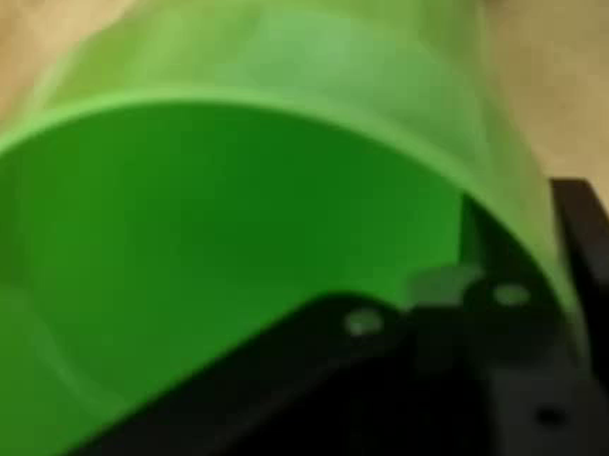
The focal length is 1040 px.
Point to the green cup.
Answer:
[238, 213]

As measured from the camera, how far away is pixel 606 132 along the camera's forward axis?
0.266m

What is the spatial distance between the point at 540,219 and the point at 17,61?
224mm

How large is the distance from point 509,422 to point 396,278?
10.7 cm

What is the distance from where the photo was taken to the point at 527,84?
0.872ft

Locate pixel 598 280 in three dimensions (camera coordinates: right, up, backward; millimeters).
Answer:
(39, -7, -136)

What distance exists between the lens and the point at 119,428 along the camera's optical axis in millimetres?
102

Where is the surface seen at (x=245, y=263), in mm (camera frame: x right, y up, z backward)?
(-12, -7, -207)

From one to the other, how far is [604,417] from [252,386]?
0.035 m

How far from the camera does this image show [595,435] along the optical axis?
0.094m

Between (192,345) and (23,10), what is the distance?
0.149 metres

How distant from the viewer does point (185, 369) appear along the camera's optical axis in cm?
19.6

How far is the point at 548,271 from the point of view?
12.1 cm

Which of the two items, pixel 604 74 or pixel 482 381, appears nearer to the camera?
pixel 482 381

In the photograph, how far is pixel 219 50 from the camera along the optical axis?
12.0 centimetres

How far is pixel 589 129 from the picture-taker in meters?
0.267

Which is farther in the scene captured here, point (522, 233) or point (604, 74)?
point (604, 74)

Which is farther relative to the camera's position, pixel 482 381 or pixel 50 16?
pixel 50 16
